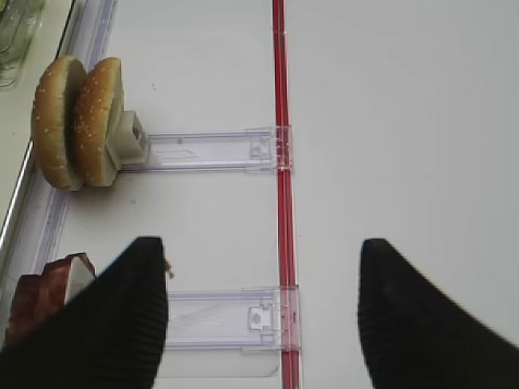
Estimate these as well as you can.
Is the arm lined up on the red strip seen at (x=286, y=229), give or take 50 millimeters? nope
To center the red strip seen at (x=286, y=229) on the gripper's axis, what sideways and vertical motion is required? right: 17 millimeters, down: 125 millimeters
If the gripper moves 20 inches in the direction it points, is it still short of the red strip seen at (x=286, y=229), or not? nope
